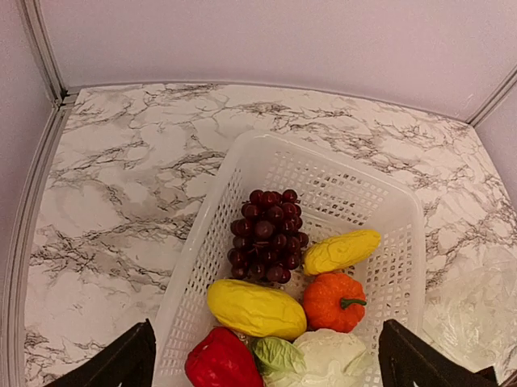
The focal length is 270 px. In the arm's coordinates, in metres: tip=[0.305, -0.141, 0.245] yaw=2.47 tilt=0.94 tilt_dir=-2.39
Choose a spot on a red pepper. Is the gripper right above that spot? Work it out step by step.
Red pepper: pixel (220, 362)
Going straight down, the gripper lands at: (230, 336)
Gap right in the image: about -0.011 m
Gap up in the image: about -0.027 m
Image right, in the arm's axes = (cos(yaw), sin(yaw)) = (cos(2.47), sin(2.47)) = (-0.783, 0.622)
Image up, in the arm's axes = (-sin(yaw), cos(yaw)) = (-0.622, -0.783)
Move = gap right * image right + gap up * image up = -0.011 * (-0.783, 0.622) + (-0.027) * (-0.622, -0.783) = (0.025, 0.014) m
New position = tip + move = (0.305, -0.141) + (0.025, 0.014) = (0.330, -0.127) m
Length of the move = sqrt(0.025^2 + 0.014^2) = 0.029 m
Lined up (within 0.02 m)? 0.029 >= 0.02, so no
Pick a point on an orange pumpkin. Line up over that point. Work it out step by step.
Orange pumpkin: pixel (334, 298)
Going straight down, the gripper lands at: (230, 336)
Gap right in the image: about 0.119 m
Gap up in the image: about 0.041 m
Image right, in the arm's axes = (cos(yaw), sin(yaw)) = (cos(2.47), sin(2.47)) = (-0.783, 0.622)
Image up, in the arm's axes = (-sin(yaw), cos(yaw)) = (-0.622, -0.783)
Move = gap right * image right + gap up * image up = 0.119 * (-0.783, 0.622) + 0.041 * (-0.622, -0.783) = (-0.119, 0.042) m
New position = tip + move = (0.305, -0.141) + (-0.119, 0.042) = (0.186, -0.099) m
Length of the move = sqrt((-0.119)^2 + 0.042^2) = 0.126 m
Lined up before the move (within 0.02 m)? 0.126 >= 0.02, so no
